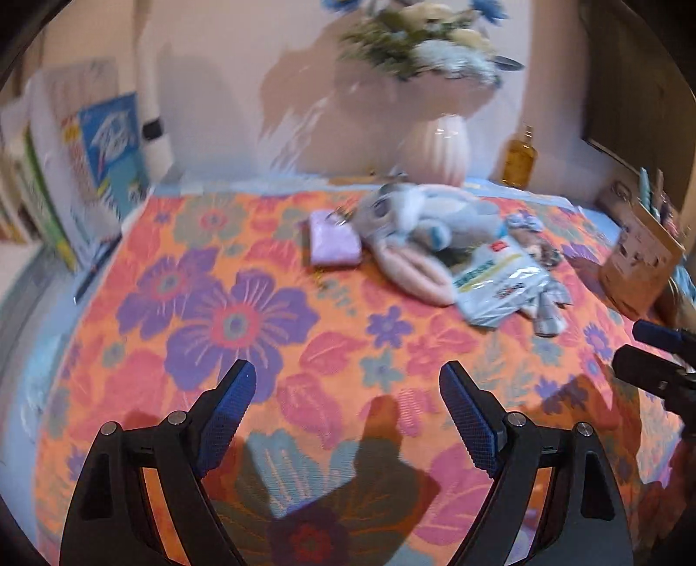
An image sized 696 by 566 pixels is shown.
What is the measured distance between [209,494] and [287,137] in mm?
431

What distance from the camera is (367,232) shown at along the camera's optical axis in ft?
0.71

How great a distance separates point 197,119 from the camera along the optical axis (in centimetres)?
30.5

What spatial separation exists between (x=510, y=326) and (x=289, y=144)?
0.38 m

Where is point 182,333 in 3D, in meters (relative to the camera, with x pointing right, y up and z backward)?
(-0.119, -0.031, -0.168)

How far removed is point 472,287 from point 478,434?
149mm

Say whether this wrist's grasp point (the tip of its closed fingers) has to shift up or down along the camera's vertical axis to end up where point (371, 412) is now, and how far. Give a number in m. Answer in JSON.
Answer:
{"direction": "down", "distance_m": 0.032}

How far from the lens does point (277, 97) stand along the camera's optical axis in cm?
30.9

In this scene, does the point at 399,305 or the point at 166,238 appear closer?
the point at 399,305

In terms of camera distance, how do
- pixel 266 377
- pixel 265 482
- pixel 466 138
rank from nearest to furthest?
pixel 265 482
pixel 266 377
pixel 466 138

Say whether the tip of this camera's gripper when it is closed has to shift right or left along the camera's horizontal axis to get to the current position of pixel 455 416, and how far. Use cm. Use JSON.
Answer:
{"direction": "right", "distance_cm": 4.5}

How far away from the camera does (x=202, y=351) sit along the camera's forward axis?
0.522 feet

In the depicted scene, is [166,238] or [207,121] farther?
[207,121]

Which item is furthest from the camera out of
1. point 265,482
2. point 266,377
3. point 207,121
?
point 207,121

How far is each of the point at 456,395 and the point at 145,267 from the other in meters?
0.29

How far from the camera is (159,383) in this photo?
13.8cm

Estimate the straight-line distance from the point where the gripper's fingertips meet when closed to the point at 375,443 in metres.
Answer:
0.05

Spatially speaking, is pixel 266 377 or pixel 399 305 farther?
pixel 399 305

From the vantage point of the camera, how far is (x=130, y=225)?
0.809ft

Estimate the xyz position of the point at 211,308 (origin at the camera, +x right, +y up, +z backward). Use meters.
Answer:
(-0.102, -0.014, -0.186)

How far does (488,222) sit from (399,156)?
0.27 m

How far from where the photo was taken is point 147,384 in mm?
136

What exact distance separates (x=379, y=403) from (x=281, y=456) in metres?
0.06

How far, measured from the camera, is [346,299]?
0.647 feet

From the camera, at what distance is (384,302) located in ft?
0.64

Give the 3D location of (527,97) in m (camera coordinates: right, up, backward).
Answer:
(0.333, 0.352, -0.303)

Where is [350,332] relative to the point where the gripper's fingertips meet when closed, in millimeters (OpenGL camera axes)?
(4, 7, -45)
